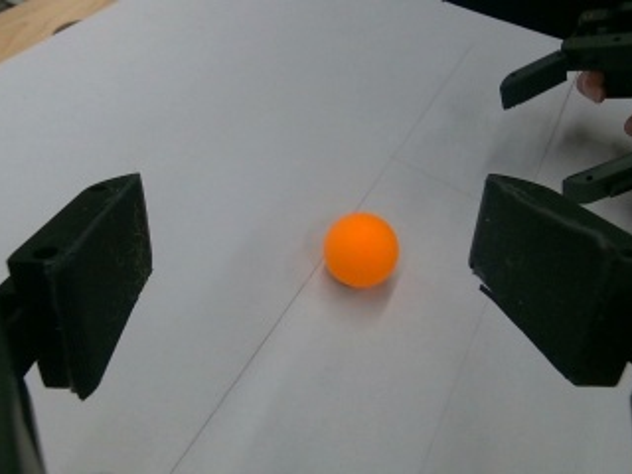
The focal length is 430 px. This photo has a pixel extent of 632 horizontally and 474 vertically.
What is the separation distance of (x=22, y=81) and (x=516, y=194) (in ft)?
1.188

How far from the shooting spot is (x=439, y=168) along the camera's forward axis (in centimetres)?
30.9

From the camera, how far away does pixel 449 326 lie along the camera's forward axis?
9.38 inches

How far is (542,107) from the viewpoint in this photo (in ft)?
1.208

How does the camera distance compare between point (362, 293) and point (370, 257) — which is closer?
point (370, 257)

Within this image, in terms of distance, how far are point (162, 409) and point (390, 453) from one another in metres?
0.106

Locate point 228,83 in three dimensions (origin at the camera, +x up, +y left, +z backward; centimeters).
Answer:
(12.2, 7.0, -33.6)

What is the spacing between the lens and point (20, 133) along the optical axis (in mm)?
280

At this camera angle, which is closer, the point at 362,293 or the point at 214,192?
the point at 362,293

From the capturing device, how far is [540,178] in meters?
0.317

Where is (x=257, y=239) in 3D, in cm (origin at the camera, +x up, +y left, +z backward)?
(-0.2, 3.5, -25.4)

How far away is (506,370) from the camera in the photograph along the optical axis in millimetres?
228

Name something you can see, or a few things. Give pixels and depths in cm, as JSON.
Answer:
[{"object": "ball", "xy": [362, 249], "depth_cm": 21.7}]

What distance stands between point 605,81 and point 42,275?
1.134ft

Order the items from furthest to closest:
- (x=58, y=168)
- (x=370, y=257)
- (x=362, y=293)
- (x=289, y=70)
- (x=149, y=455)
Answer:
1. (x=289, y=70)
2. (x=58, y=168)
3. (x=362, y=293)
4. (x=370, y=257)
5. (x=149, y=455)

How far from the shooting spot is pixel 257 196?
27.3 centimetres

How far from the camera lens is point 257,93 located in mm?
333

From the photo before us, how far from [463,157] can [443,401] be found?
0.180 m
